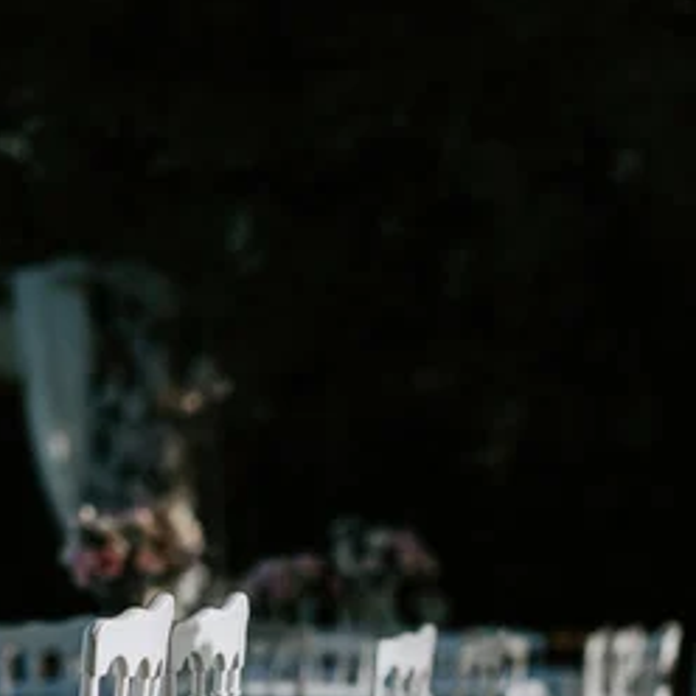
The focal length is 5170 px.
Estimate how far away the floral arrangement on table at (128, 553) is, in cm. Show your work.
Edges: (65, 555), (206, 555)
Actual size ≈ 33.9 cm
Size in the image = 206 - 65 = 141 px
Depth = focal length · actual size / size in the image = 5170 · 33.9 / 141 = 1243.0 cm
